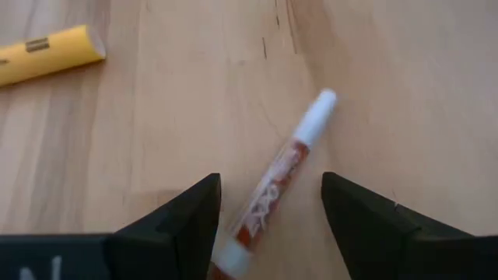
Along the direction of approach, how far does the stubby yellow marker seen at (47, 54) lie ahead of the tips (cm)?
4.1 centimeters

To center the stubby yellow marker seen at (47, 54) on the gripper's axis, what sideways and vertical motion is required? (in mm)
117 millimeters left / 54 millimeters up

